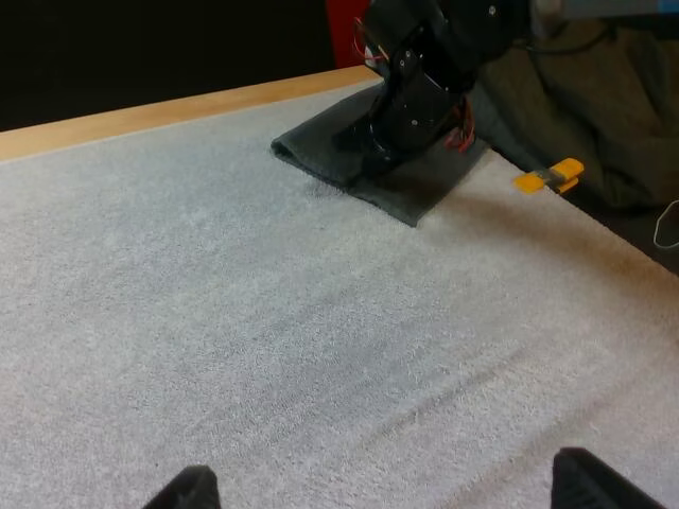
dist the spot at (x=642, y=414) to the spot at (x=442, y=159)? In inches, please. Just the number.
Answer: 12.6
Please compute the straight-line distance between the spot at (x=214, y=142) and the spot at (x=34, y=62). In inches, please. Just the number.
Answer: 11.7
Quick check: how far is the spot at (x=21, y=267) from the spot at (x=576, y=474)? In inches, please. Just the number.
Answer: 19.1
